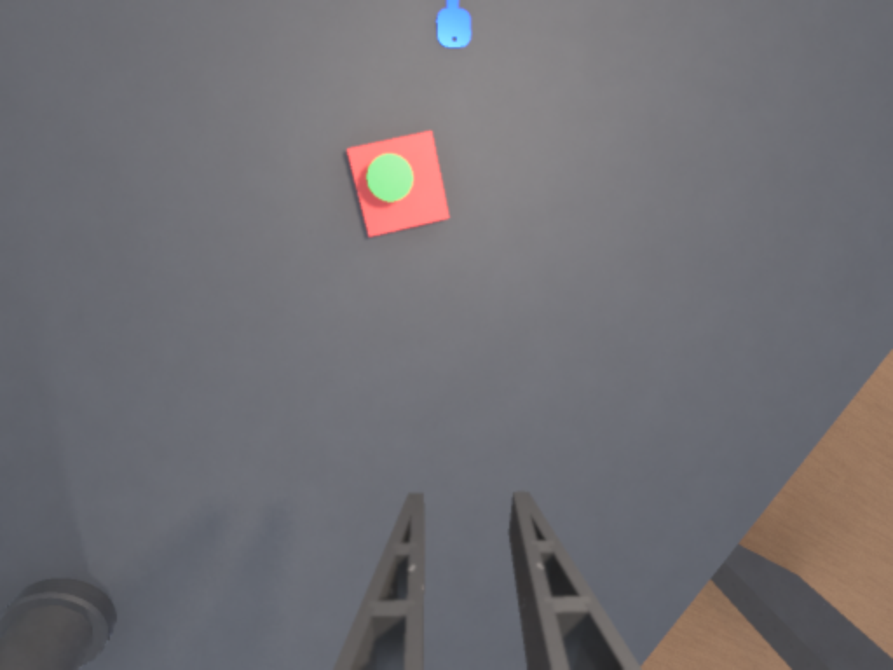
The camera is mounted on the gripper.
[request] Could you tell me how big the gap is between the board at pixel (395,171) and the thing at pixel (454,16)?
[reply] 6 cm.
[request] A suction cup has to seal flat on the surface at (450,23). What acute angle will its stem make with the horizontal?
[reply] 90°.
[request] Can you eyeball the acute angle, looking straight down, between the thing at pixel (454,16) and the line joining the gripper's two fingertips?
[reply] 87°.
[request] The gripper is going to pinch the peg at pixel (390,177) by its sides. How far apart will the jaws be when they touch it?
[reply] 3 cm.
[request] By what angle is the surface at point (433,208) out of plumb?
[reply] 90°.
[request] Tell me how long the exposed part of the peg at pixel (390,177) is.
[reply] 3 cm.
